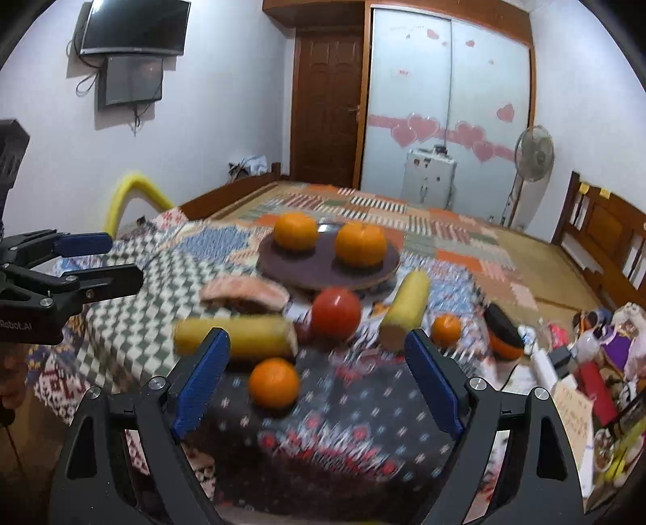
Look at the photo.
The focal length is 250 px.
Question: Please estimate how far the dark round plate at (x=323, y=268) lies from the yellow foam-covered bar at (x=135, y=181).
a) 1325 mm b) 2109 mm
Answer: a) 1325 mm

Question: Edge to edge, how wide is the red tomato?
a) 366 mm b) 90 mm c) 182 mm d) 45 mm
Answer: d) 45 mm

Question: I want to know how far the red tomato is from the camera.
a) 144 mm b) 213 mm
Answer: b) 213 mm

